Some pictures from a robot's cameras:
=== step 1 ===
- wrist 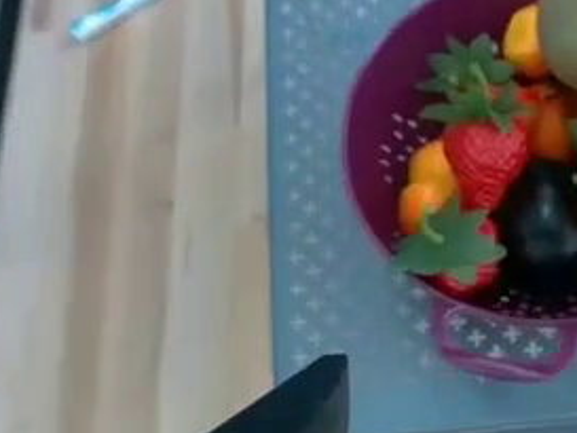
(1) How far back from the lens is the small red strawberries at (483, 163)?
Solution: about 232 mm
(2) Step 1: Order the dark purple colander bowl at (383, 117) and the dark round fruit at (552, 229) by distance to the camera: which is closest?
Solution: the dark round fruit
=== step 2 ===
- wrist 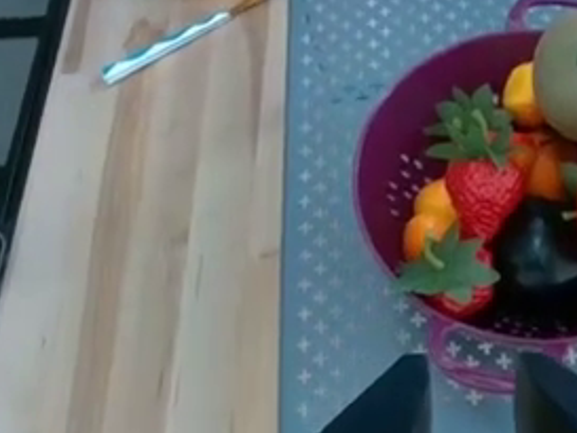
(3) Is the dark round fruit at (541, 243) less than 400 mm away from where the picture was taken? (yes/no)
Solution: yes
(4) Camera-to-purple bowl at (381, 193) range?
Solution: about 311 mm
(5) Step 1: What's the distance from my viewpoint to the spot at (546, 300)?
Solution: about 244 mm
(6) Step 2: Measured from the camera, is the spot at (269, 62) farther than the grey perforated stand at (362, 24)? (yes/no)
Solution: yes
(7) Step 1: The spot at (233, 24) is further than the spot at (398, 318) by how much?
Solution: about 262 mm
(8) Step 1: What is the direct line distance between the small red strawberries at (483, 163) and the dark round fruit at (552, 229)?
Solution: about 37 mm
